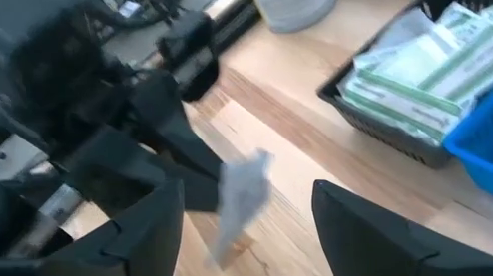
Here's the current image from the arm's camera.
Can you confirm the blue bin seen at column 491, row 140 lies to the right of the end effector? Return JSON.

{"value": true}

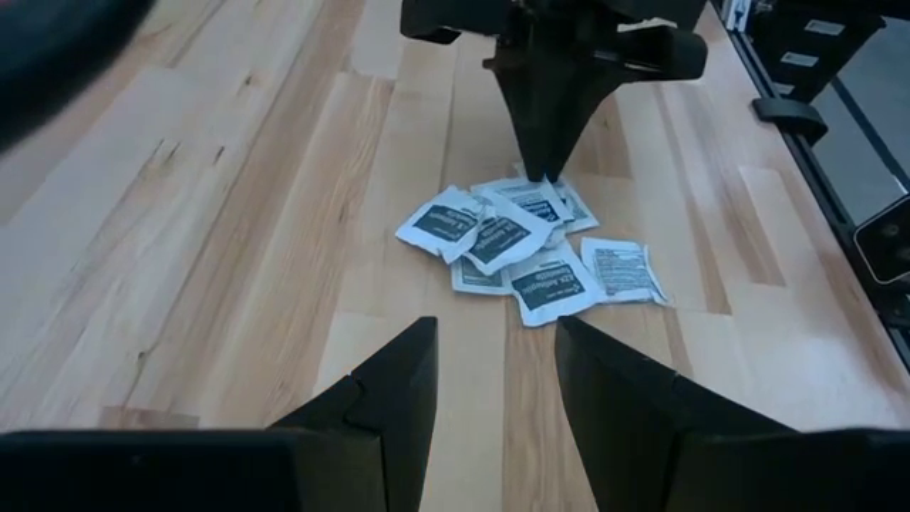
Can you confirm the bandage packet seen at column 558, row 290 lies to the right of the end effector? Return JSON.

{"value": true}

